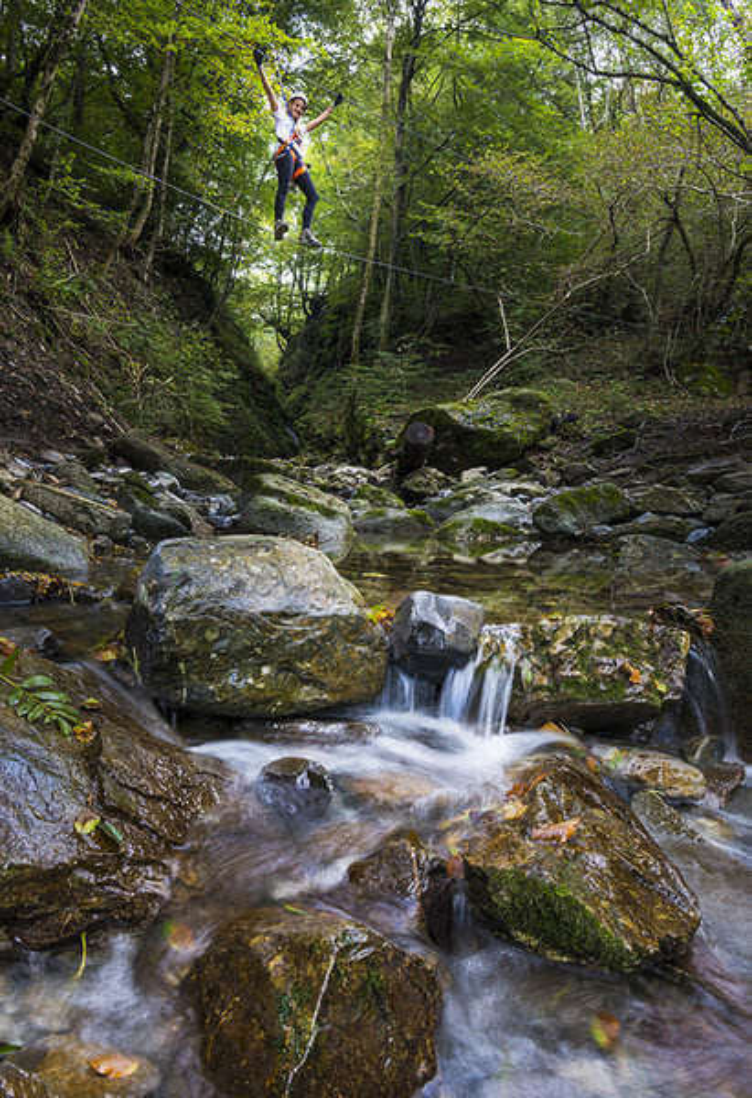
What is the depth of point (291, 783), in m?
2.715
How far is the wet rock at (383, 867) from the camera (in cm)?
225.0
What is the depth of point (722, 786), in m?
3.135
